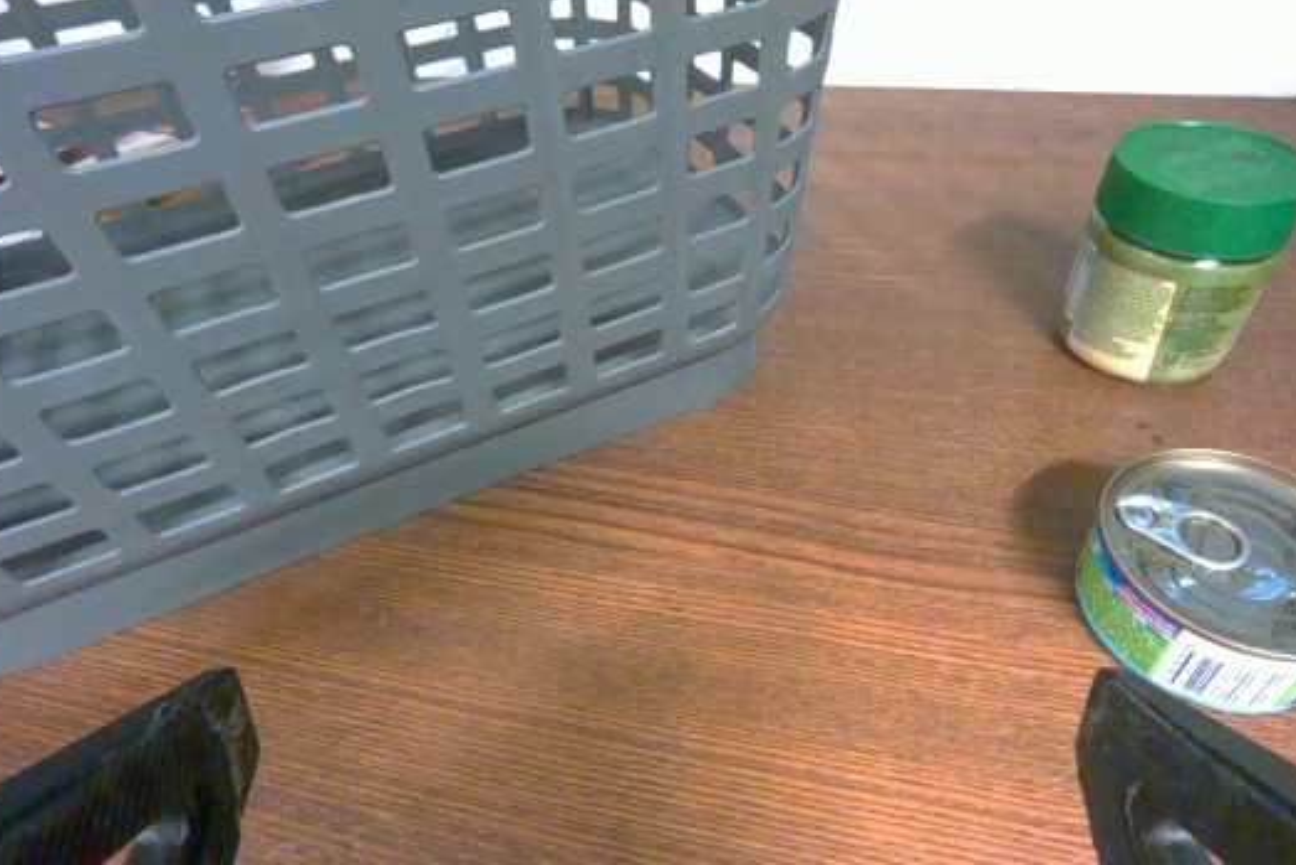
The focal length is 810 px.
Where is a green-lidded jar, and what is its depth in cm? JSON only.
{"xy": [1208, 184], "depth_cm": 28.1}
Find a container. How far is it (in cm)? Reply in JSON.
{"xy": [343, 234], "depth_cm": 20.5}
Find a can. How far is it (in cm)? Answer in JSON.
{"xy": [1235, 568], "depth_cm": 23.0}
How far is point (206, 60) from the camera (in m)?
0.164
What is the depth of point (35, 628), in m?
0.250
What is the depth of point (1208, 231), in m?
0.279
